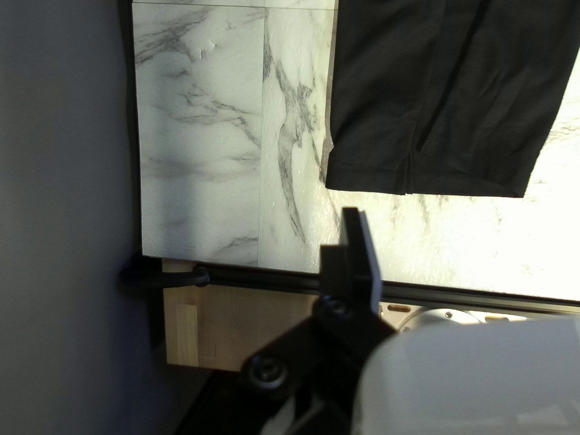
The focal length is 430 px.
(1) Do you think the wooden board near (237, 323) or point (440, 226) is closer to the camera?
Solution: Point (440, 226) is in front.
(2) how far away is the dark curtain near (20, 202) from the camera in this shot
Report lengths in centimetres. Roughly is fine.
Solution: Close to 40 cm.
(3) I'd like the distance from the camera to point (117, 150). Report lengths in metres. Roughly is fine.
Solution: Roughly 0.54 m.
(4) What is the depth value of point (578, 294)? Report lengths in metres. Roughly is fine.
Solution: About 0.50 m.
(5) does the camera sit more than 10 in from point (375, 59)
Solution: Yes.
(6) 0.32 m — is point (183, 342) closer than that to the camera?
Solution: No.
